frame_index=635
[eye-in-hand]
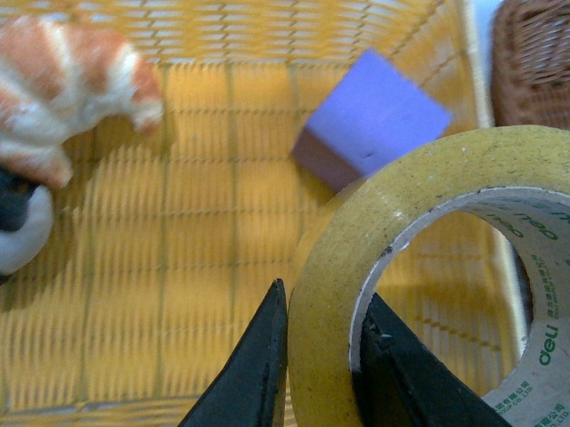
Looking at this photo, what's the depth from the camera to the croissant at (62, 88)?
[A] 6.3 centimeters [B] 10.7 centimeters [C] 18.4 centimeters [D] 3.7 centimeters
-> C
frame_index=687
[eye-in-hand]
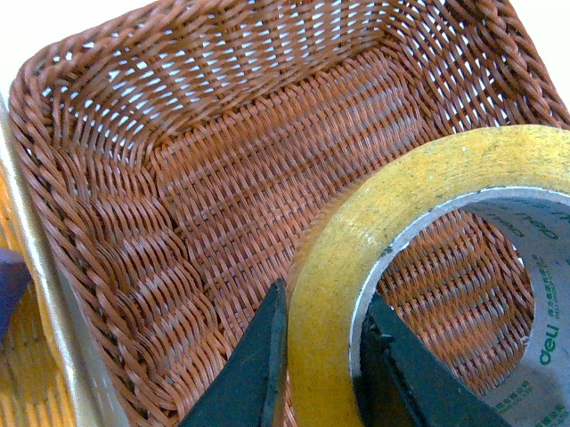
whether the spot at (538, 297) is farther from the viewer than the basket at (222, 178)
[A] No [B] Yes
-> A
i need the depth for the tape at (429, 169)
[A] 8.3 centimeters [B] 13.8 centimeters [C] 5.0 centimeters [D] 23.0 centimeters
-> A
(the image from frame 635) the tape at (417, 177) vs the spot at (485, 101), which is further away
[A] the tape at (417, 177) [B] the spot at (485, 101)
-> B
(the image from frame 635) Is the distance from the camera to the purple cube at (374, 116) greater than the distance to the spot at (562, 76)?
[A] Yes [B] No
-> B
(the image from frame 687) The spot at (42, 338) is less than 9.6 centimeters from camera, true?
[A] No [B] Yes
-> A
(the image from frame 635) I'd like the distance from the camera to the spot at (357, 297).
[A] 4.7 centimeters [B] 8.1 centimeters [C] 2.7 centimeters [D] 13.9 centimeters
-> B
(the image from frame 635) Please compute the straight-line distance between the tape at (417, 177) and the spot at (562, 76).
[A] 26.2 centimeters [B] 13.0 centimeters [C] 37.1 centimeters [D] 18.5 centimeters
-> A
